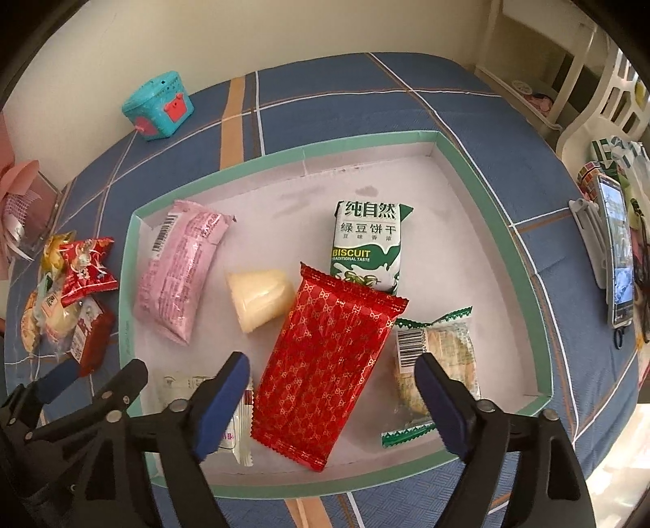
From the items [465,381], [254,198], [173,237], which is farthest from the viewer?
[254,198]

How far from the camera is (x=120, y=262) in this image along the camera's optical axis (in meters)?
0.190

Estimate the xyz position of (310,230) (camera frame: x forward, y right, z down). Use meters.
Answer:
(0.181, -0.013, -0.041)

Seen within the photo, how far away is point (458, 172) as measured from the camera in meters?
0.173

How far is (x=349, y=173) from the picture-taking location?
0.196 metres

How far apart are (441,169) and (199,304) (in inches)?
9.08

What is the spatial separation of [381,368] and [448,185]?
0.160 meters

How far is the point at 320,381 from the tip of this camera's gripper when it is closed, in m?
0.016

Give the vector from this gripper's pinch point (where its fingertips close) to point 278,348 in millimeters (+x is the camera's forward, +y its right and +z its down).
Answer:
(6, -30, -1)

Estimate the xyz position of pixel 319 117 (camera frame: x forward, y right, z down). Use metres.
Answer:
(0.222, -0.010, -0.179)

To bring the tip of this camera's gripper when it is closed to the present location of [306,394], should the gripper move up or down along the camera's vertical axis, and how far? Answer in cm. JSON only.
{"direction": "down", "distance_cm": 2.4}

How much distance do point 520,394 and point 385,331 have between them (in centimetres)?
12.5

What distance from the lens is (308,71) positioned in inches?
10.65

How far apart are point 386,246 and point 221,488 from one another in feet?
0.611

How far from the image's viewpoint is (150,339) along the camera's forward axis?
0.534ft

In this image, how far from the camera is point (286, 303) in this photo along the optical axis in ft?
0.463

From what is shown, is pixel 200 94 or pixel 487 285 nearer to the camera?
pixel 487 285

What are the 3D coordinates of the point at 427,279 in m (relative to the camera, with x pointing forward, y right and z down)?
(0.163, 0.068, -0.005)

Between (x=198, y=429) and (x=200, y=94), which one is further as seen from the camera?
(x=200, y=94)

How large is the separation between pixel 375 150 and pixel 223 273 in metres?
0.158

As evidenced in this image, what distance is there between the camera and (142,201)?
21.1 centimetres

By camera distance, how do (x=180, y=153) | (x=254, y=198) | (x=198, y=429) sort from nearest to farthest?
(x=198, y=429)
(x=254, y=198)
(x=180, y=153)

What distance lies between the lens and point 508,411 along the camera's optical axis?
0.420ft

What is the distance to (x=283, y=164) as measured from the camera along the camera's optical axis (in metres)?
0.184

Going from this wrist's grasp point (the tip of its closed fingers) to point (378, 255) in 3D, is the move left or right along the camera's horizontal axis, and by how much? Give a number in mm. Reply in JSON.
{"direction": "right", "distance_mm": 27}

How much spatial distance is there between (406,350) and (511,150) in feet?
0.887

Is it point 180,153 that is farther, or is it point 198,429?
point 180,153
